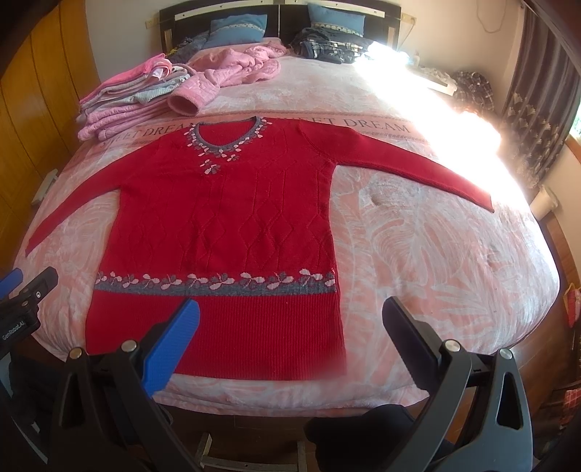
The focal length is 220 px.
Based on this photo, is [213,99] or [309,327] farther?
[213,99]

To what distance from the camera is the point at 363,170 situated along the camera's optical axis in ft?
1.367

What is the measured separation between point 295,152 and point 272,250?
23.2 cm

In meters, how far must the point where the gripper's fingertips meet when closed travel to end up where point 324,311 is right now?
0.151

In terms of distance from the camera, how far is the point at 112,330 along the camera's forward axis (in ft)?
0.739

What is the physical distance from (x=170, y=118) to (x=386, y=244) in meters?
0.692

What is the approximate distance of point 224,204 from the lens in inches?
13.81

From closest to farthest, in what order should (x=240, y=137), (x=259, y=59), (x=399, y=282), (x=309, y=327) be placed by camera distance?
1. (x=309, y=327)
2. (x=399, y=282)
3. (x=240, y=137)
4. (x=259, y=59)

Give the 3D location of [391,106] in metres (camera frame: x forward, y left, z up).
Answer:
(0.628, -0.350, 0.462)

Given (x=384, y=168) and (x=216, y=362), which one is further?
(x=384, y=168)

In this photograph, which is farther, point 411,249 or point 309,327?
point 411,249

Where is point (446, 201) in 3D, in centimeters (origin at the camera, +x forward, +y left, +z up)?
(37.9, -32.2, 7.7)

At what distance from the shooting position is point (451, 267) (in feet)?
0.971

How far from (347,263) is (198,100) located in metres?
0.600

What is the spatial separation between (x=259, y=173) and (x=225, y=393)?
0.355 m

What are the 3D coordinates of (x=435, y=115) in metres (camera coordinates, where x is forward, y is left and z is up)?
(0.655, -0.575, 0.493)

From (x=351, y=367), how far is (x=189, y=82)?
2.681 feet

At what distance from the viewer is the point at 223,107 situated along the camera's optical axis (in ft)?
1.884

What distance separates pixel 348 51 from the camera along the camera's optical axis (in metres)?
0.974

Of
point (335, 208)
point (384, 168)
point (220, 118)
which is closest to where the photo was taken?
point (335, 208)

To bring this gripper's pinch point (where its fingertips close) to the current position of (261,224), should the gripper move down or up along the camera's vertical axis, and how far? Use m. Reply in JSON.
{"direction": "up", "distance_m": 0.057}

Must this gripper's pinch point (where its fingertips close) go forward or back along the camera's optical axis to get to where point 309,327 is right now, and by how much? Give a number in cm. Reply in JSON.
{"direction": "forward", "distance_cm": 12.3}

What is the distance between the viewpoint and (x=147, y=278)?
0.910 feet

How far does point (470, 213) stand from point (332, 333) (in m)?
0.396

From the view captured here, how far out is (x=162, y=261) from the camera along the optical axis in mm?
294

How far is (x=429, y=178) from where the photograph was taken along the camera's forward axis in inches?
16.11

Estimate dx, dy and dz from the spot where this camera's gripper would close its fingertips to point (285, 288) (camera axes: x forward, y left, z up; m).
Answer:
(0.150, 0.009, -0.027)
